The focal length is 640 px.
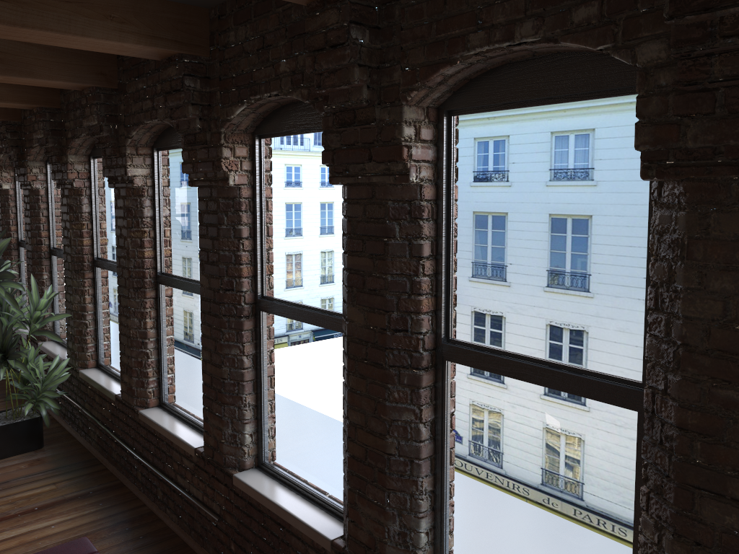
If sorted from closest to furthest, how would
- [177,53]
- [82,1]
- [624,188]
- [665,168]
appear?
1. [665,168]
2. [624,188]
3. [82,1]
4. [177,53]

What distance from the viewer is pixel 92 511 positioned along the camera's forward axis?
4.74 m

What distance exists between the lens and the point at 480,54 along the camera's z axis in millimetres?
2214

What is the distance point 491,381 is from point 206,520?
253 centimetres

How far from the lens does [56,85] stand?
4.62 m

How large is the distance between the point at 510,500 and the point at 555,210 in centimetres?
112

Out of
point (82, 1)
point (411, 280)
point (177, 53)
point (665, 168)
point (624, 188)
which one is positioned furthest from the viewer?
point (177, 53)

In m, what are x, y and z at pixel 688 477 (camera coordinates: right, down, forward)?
(0.88, 0.63, 1.77)

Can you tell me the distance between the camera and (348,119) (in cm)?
266

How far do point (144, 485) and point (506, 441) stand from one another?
352 cm

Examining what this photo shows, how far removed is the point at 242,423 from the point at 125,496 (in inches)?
72.6

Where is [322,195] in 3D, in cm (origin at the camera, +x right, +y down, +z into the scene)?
(-24, -27, 330)

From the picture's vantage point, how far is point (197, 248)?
4.43 metres

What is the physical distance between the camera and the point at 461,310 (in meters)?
2.62

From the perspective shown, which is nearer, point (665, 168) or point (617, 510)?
point (665, 168)

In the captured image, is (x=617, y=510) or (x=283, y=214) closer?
(x=617, y=510)

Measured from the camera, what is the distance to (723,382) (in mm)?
1683

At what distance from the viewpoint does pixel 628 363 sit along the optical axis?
6.85 ft

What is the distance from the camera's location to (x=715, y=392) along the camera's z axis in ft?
5.58

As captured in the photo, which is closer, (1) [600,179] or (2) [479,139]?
(1) [600,179]

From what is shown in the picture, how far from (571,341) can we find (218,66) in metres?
2.44

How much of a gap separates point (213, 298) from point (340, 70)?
1.86 metres

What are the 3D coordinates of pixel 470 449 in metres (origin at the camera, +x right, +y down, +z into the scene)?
(0.41, 0.82, 2.60)
